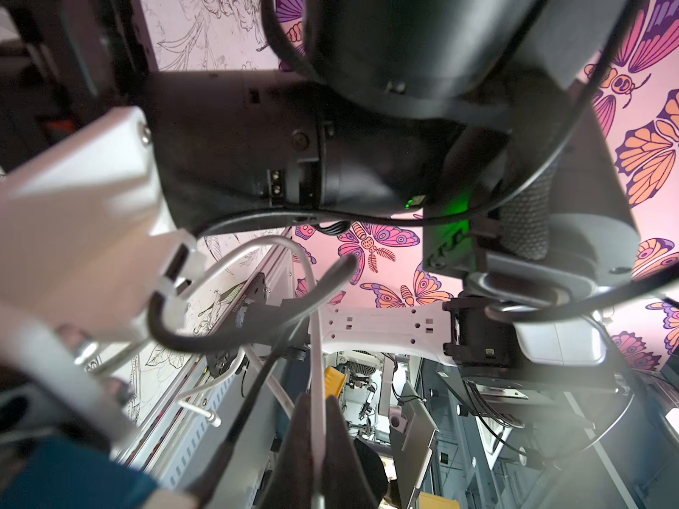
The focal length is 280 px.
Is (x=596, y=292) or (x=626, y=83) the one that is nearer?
(x=596, y=292)

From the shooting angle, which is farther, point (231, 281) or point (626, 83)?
point (626, 83)

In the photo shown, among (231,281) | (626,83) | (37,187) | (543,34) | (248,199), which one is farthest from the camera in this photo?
(626,83)

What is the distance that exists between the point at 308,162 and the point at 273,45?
0.034 m

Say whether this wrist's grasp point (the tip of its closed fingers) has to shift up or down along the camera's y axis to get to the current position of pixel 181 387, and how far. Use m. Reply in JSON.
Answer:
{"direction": "down", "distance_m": 0.105}

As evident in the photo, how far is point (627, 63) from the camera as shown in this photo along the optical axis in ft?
1.622

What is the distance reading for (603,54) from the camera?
0.077m

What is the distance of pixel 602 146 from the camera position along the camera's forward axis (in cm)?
10.7

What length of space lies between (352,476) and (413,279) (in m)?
0.706

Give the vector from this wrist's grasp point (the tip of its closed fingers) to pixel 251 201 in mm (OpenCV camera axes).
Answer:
(-24, -66, 2)

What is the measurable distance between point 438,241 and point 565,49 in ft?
0.216

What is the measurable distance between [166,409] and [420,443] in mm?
590

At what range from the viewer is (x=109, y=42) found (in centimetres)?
6.9

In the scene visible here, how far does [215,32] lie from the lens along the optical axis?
13.28 inches

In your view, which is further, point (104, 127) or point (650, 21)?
point (650, 21)

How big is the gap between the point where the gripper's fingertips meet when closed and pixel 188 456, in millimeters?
395

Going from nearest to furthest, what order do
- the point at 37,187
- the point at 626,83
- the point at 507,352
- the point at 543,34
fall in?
the point at 37,187
the point at 543,34
the point at 507,352
the point at 626,83

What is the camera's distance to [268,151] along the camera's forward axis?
0.091 meters

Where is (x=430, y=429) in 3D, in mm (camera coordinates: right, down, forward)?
(202, 367, 667)

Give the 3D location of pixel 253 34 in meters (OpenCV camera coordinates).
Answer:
(-0.135, -0.323, 0.432)

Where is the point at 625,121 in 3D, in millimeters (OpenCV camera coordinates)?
(495, -218, 531)

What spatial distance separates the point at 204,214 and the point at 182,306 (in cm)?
4.2

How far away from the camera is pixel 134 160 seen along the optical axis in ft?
0.239

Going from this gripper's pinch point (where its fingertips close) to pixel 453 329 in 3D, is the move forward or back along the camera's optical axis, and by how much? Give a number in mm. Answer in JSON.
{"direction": "forward", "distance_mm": 244}

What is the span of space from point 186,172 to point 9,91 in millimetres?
40

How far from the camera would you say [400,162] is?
0.349 ft

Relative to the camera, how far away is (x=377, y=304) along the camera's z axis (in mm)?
802
